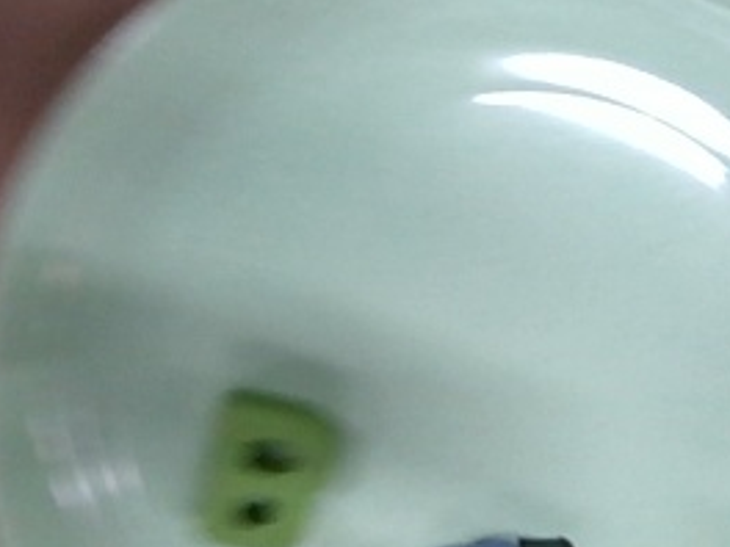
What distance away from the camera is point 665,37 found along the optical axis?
18.8 centimetres

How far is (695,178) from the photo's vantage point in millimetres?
197

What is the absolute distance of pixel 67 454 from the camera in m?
0.203

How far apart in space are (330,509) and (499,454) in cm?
3.4

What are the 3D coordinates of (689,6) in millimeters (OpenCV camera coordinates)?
(56, -46, 186)

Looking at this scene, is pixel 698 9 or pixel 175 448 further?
pixel 175 448

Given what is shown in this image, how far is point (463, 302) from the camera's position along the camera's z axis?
203 mm

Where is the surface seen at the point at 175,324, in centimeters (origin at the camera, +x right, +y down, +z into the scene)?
(-3.6, 0.9, 20.1)

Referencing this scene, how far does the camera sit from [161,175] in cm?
19.2

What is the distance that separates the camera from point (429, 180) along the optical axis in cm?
19.6

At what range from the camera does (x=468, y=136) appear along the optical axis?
19.4cm

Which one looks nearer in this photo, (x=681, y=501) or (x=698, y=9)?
(x=698, y=9)

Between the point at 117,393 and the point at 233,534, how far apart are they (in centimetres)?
3.5

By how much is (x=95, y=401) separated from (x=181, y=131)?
2.15 inches

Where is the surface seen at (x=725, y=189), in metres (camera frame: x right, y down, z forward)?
(0.065, -0.016, 0.198)

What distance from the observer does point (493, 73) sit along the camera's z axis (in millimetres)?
191

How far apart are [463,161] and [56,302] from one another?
0.259 ft

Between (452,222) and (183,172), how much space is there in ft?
0.164

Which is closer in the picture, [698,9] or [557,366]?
[698,9]

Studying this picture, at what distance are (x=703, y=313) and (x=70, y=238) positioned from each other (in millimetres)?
117

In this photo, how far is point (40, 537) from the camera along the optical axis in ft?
0.669
